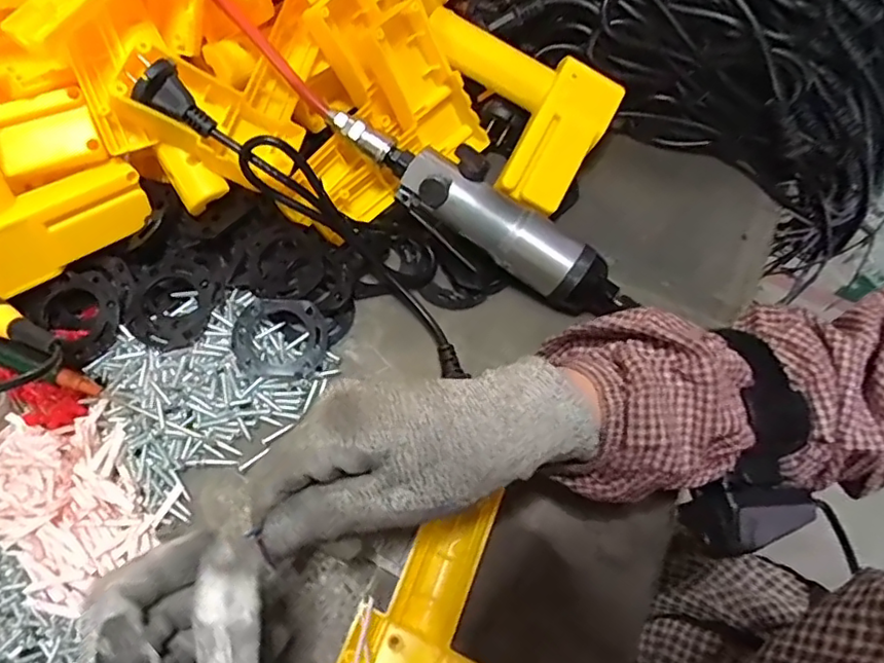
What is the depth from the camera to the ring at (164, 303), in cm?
37.8
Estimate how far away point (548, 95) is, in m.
0.394
